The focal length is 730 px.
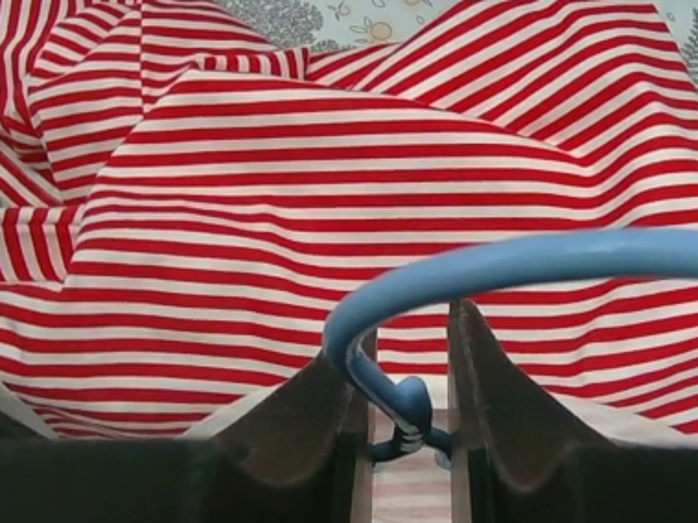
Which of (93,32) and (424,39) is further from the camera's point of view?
(93,32)

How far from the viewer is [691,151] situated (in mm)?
255

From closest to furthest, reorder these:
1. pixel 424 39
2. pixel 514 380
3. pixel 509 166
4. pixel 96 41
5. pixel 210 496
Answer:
pixel 210 496, pixel 514 380, pixel 509 166, pixel 424 39, pixel 96 41

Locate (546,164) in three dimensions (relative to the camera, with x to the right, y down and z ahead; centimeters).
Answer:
(7.5, -3.7, 27.0)

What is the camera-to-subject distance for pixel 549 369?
0.26 meters

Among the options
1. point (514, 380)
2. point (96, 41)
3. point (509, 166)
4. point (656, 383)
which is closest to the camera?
point (514, 380)

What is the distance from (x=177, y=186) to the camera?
0.29 m

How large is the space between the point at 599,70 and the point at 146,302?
0.632ft

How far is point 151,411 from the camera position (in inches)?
10.66

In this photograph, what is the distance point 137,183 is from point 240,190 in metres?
0.04

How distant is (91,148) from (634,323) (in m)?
0.24

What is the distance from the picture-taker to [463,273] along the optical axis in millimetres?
75

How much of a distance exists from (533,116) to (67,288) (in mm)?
188

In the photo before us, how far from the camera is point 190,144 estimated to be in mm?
286

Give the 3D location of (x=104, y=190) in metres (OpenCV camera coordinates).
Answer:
(-0.094, -0.028, 0.289)

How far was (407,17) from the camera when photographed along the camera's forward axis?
35.7 cm

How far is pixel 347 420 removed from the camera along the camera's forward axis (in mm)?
88

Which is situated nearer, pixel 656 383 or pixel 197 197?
pixel 656 383

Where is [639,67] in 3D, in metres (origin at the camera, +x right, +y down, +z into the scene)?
(0.112, -0.075, 0.267)

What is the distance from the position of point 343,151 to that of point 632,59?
0.387 ft

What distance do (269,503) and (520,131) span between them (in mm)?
250

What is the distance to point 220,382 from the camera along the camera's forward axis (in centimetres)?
27.0

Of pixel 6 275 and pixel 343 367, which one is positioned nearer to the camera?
pixel 343 367
